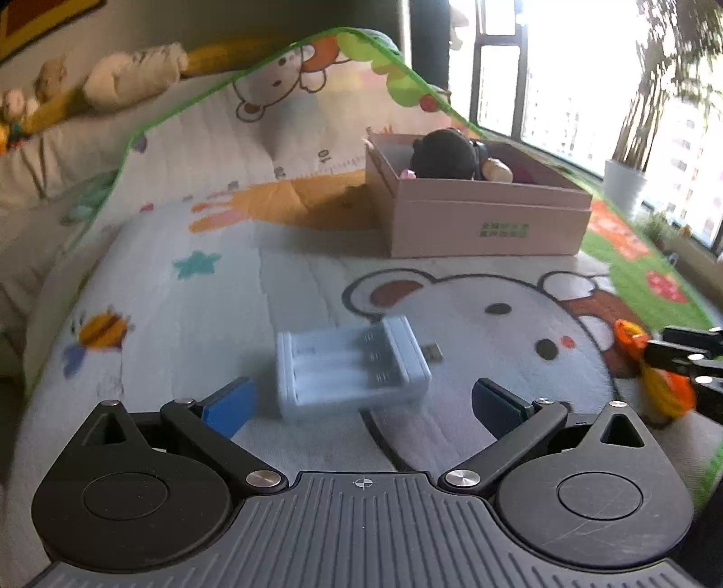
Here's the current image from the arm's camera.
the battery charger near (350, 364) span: 3in.
